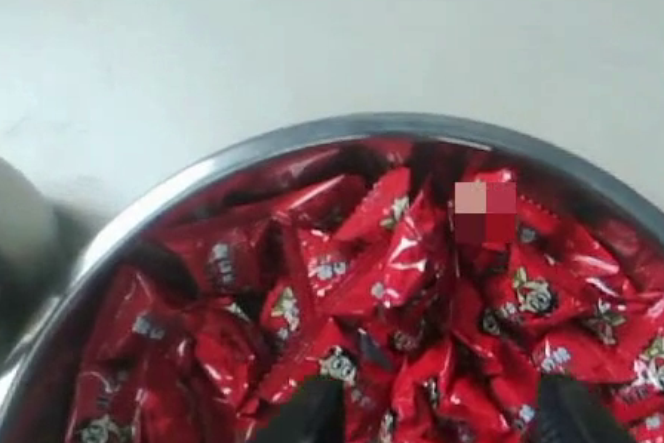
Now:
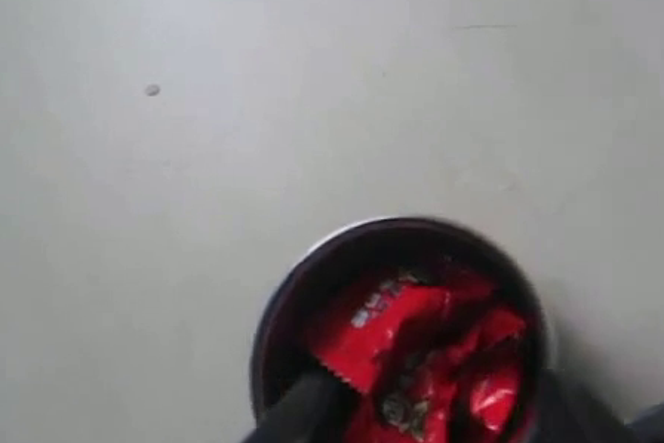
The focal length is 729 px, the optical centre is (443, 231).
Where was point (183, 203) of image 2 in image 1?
out of view
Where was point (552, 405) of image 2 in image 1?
on the gripper
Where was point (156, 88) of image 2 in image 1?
out of view
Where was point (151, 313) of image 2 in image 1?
out of view
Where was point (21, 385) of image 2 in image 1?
out of view
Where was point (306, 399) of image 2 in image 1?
on the gripper
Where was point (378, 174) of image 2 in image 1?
out of view
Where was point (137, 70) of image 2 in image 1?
out of view
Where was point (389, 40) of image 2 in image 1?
out of view
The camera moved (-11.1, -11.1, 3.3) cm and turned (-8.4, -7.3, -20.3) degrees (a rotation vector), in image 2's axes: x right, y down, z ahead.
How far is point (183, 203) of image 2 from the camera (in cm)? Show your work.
Match in image 1: out of view, so can't triangulate
Estimated depth ≈ 25.2 cm
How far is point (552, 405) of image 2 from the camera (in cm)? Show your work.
Match in image 1: it moves with the camera, so can't triangulate
Estimated depth ≈ 10.6 cm
